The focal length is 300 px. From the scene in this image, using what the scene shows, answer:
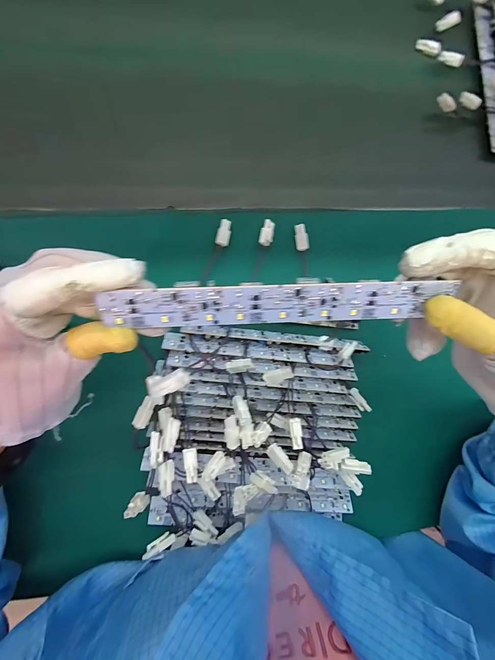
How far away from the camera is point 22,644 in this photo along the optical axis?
19.6cm

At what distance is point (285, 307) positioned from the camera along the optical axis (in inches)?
6.49

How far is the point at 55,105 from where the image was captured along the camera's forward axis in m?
0.371

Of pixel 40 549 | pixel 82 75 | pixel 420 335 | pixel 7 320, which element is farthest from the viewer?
pixel 82 75

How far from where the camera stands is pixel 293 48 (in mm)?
447

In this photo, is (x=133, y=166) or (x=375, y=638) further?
(x=133, y=166)

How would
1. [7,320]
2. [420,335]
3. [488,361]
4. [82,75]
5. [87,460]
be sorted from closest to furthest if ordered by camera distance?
1. [7,320]
2. [488,361]
3. [420,335]
4. [87,460]
5. [82,75]

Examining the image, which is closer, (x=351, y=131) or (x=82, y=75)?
(x=82, y=75)

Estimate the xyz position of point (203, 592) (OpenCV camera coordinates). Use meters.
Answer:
(-0.025, 0.151, 0.173)

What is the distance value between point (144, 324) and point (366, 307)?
0.123 metres

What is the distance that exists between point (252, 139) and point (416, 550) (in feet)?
1.948

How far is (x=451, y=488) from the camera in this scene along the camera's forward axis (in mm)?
329

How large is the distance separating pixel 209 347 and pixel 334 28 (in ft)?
1.591

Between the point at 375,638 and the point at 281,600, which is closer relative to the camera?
the point at 375,638

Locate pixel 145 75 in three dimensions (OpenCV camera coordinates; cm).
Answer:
(-14.7, -36.9, 43.6)

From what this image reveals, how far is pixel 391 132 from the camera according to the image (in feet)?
1.363

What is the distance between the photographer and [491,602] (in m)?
0.225

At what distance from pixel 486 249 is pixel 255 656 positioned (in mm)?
241

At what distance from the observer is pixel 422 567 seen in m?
0.283

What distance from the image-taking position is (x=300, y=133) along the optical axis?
480mm

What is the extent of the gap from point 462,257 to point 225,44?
0.515m

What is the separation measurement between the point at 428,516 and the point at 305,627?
220 mm

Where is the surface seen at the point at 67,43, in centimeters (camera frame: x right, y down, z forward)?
(-22.4, -35.7, 37.4)
